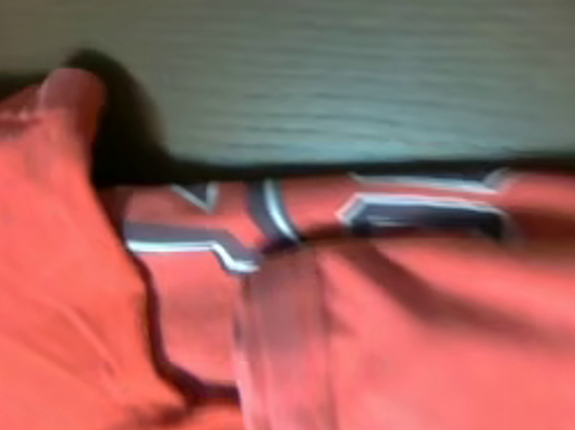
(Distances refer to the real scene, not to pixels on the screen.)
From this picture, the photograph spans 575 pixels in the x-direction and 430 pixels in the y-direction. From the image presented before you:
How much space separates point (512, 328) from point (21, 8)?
0.174 meters

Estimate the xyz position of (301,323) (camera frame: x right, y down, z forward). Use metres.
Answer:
(0.005, 0.031, 0.213)

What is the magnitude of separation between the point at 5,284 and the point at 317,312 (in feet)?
0.343

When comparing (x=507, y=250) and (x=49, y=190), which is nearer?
(x=507, y=250)

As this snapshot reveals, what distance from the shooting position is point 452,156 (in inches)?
8.13

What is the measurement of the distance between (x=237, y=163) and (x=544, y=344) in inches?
4.13

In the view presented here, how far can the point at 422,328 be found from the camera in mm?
205

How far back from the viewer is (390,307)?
20.6 cm

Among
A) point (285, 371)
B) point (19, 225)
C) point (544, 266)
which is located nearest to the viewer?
point (544, 266)

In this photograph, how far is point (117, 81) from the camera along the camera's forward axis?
236mm

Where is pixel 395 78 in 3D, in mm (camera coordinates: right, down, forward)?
(30, -37, 205)

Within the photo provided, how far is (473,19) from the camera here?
19.3 centimetres

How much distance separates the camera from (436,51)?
0.199m

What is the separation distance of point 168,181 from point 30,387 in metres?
0.086

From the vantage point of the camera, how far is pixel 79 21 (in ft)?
0.767

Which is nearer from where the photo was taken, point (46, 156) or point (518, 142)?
point (518, 142)

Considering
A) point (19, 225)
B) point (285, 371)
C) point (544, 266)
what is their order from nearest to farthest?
point (544, 266) → point (285, 371) → point (19, 225)

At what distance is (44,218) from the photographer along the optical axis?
0.234 meters

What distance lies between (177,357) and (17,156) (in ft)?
0.254

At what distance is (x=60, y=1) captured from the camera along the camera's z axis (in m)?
0.234

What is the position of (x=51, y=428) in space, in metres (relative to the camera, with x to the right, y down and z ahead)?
(-0.079, 0.073, 0.261)

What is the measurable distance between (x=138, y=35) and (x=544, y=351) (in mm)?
149

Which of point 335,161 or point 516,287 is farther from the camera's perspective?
point 335,161
